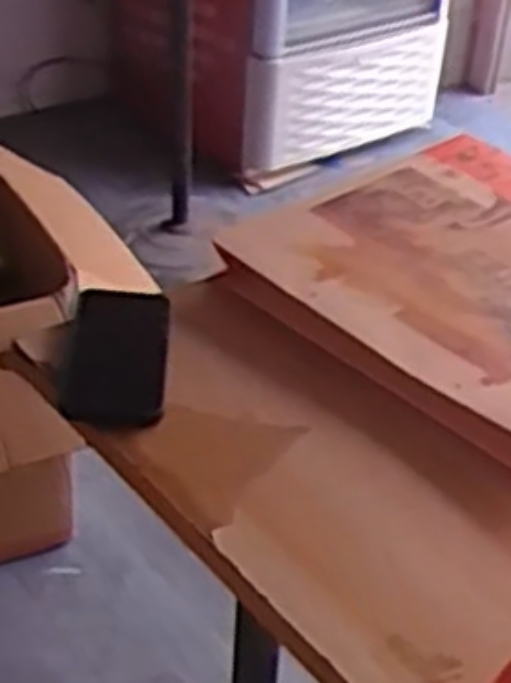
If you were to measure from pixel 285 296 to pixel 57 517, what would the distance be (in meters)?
0.89

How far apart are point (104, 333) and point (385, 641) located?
0.36 meters

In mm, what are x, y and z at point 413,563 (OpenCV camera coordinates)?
(105, 147, 761)

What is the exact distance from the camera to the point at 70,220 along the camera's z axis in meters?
2.18

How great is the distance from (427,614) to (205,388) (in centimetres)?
27.0

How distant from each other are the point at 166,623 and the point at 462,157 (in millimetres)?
886

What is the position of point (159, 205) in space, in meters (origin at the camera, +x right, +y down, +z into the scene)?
(-0.215, -0.307, 2.657)

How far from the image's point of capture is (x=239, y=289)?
3.276ft

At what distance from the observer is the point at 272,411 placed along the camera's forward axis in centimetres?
88.6

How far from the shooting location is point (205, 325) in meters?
0.99

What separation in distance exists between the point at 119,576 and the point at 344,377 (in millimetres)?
988

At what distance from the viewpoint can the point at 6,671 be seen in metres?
1.63

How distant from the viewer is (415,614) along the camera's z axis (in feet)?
2.37

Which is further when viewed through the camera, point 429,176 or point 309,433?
point 429,176

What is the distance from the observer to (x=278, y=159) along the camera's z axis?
2893 millimetres

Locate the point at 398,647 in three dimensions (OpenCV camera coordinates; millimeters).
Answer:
(87, 186, 700)

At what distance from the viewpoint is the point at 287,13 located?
2.68 meters

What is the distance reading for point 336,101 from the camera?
2.88 m

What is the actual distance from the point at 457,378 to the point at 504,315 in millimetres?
101

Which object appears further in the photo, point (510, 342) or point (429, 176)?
point (429, 176)
